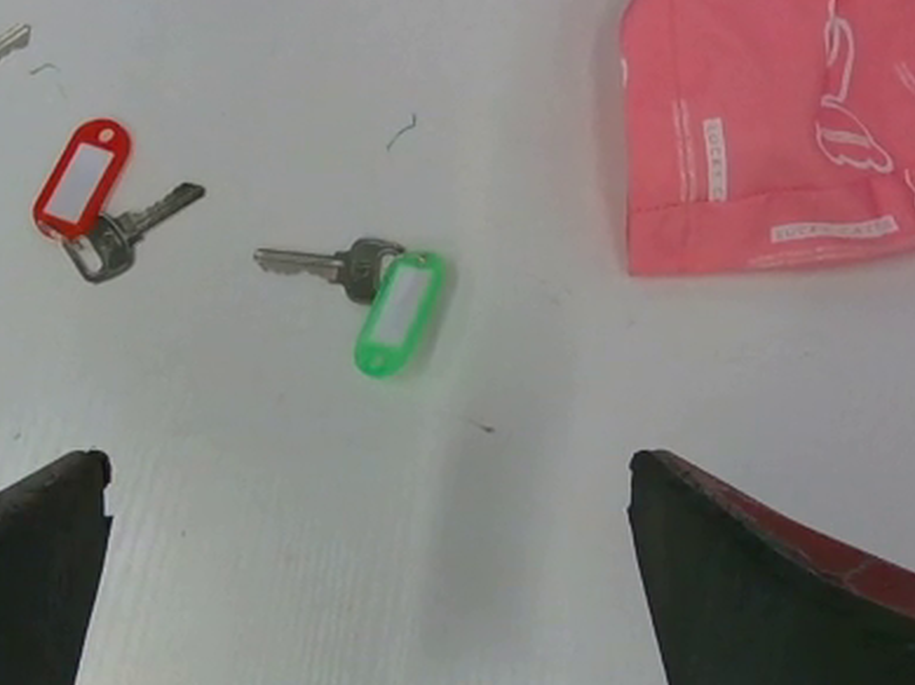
Put a dot at the midpoint of the red-tagged key at (85, 174) and the green-tagged key at (392, 336): is the red-tagged key at (85, 174) to the dot's left or right?
[A] right [B] left
[B]
To swap the red-tagged key at (85, 174) and the green-tagged key at (392, 336), which way should someone at the camera slide the red-tagged key at (85, 174), left or right?
[A] right [B] left
[A]
